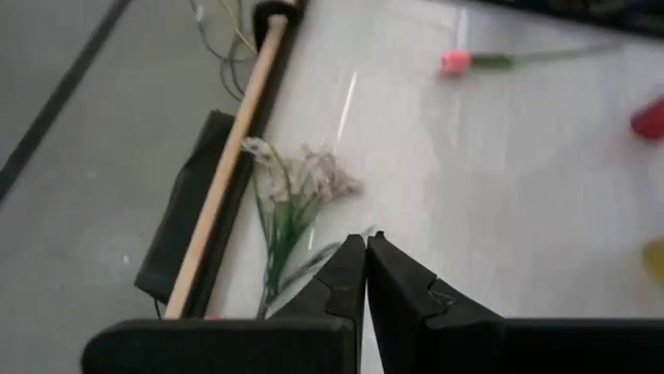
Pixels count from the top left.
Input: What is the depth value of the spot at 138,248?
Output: About 1.244 metres
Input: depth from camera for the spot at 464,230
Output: About 0.425 metres
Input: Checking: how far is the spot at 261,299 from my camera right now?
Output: About 0.379 metres
